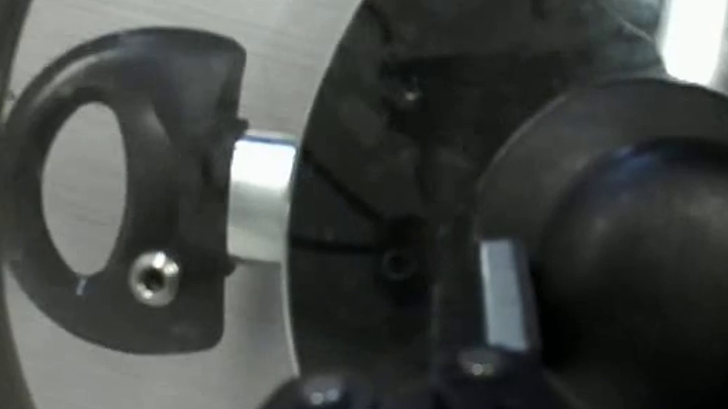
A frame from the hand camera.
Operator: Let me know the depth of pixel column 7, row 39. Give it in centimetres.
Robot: Maybe 20.4 centimetres.
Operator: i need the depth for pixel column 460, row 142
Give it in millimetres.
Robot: It's 203 millimetres away.
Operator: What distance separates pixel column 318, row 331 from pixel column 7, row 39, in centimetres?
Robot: Best guess: 8.1 centimetres.
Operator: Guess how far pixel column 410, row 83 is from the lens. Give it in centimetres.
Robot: Roughly 20.3 centimetres.
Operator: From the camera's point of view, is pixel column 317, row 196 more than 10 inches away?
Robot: no
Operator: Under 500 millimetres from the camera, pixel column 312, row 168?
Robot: yes
